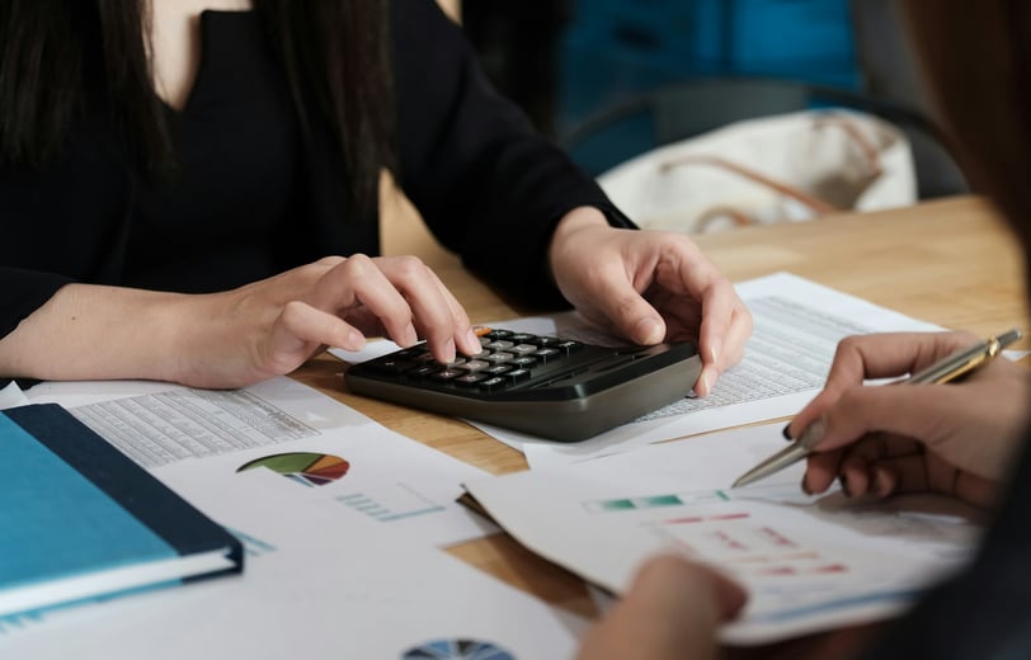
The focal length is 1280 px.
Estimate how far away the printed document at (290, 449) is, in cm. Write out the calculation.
Edge pixels: (23, 392), (482, 473)
True size ≈ 27.7 cm
Apparent size = √((482 - 23)² + (473 - 392)²) = 466 px
Distance = focal length · true size / apparent size = 1280 · 27.7 / 466 = 76.1 cm
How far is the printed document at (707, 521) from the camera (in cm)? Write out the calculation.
Edge pixels: (470, 485), (981, 534)
True size ≈ 24.2 cm
Apparent size = √((981 - 470)² + (534 - 485)²) = 513 px
Distance = focal length · true size / apparent size = 1280 · 24.2 / 513 = 60.4 cm
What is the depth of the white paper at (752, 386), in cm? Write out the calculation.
Edge pixels: (511, 442), (940, 327)
True size ≈ 31.7 cm
Apparent size = √((940 - 511)² + (442 - 327)²) = 444 px
Distance = focal length · true size / apparent size = 1280 · 31.7 / 444 = 91.4 cm
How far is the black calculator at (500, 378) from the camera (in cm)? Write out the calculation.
Edge pixels: (345, 371), (687, 396)
True size ≈ 21.8 cm
Apparent size = √((687 - 345)² + (396 - 371)²) = 343 px
Distance = focal length · true size / apparent size = 1280 · 21.8 / 343 = 81.4 cm
